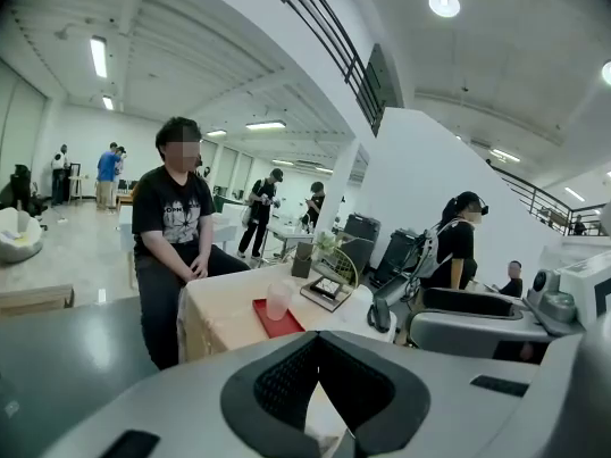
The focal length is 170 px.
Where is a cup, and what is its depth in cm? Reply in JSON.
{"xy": [277, 293], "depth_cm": 47.0}
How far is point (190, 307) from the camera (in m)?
0.45
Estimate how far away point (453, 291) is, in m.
0.16
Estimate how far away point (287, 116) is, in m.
2.93
